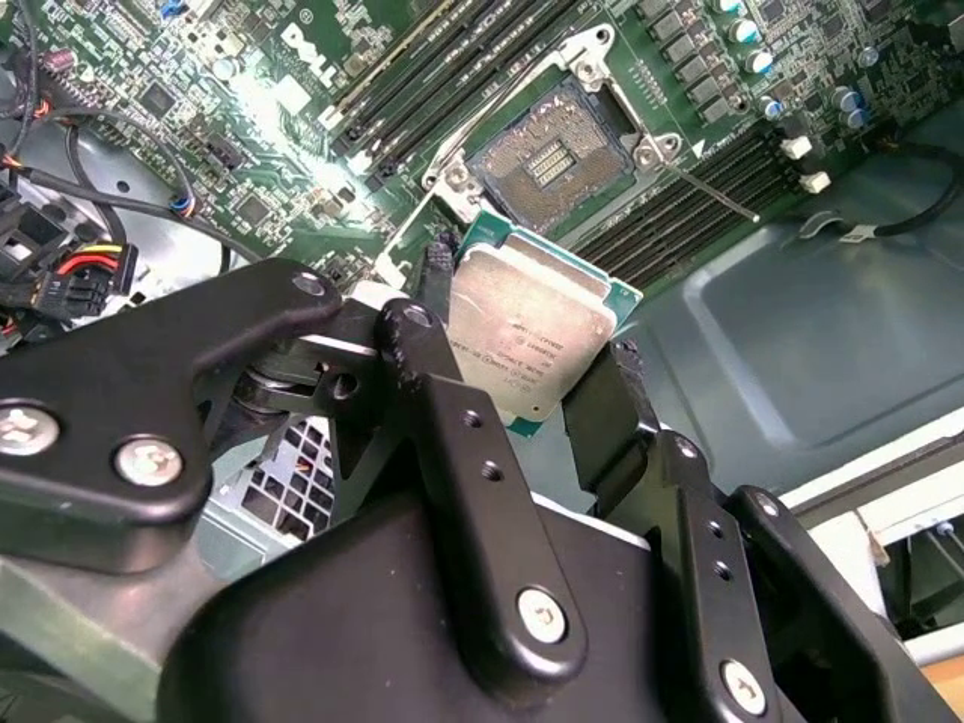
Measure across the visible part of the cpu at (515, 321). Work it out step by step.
True size ~ 4.2 cm
Opposite edges: (450, 280), (588, 367)
Apparent size = sqrt((588 - 450)**2 + (367 - 280)**2) = 163 px
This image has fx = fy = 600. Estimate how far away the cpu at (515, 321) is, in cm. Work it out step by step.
Distance from the camera = focal length * true size / apparent size = 600 * 4.2 / 163 = 15.5 cm
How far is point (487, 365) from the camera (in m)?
0.152
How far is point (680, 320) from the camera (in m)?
0.288
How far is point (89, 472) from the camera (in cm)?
5.7
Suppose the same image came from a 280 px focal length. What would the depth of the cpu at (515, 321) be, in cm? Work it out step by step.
Distance from the camera = focal length * true size / apparent size = 280 * 4.2 / 163 = 7.2 cm
